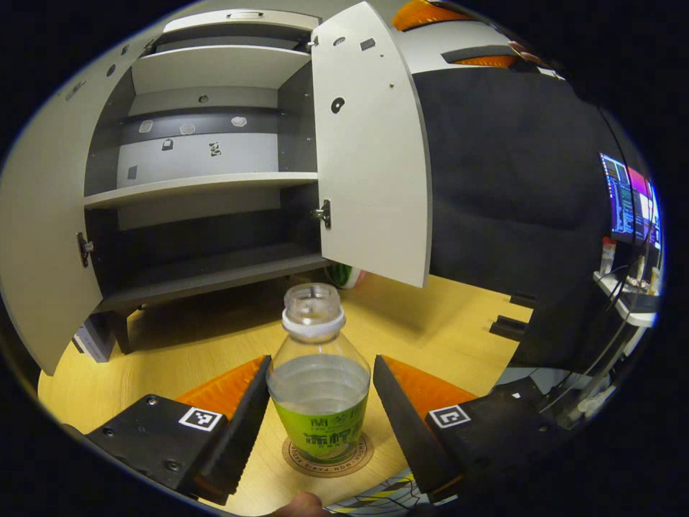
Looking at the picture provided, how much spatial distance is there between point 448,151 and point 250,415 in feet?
3.558

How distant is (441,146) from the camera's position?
808mm

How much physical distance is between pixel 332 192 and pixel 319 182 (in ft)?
0.173

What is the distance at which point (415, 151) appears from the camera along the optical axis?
0.257 m

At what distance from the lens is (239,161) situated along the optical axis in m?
0.555

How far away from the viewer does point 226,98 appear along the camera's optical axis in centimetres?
45.7

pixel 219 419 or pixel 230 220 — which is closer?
pixel 219 419

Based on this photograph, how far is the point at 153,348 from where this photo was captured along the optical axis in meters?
0.295

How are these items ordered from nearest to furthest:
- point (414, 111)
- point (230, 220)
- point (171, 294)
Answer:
point (414, 111)
point (171, 294)
point (230, 220)

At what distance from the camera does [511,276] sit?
1091 mm

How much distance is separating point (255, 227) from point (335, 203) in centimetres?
29.5

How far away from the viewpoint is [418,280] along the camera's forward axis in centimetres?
29.7

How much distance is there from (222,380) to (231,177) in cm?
34.8

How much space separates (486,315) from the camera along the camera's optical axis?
0.428 metres

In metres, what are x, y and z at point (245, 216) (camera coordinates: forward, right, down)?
(0.570, -0.267, -0.131)

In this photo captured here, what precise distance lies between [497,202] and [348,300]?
987 millimetres

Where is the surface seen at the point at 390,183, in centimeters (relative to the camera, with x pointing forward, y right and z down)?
(30.3, 6.6, -11.9)

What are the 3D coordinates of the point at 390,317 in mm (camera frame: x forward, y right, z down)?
(453, 96, 138)

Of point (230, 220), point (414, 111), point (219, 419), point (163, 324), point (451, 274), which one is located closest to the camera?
point (219, 419)

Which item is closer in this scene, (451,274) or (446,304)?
(446,304)

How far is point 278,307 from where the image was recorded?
1.663ft

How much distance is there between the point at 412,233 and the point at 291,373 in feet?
0.807

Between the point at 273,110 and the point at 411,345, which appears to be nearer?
the point at 411,345
